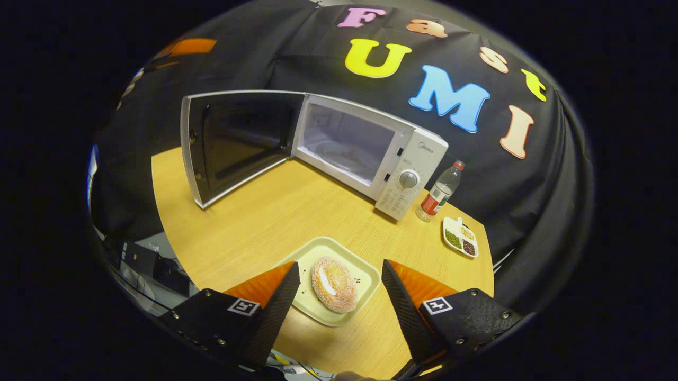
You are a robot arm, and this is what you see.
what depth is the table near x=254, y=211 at 300 mm
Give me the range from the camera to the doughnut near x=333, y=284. 199 mm
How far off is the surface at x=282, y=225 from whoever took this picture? 300 mm
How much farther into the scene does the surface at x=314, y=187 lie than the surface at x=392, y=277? 317 mm
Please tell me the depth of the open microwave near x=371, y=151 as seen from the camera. 420 mm
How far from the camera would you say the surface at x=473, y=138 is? 540 mm
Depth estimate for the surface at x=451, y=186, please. 377 mm
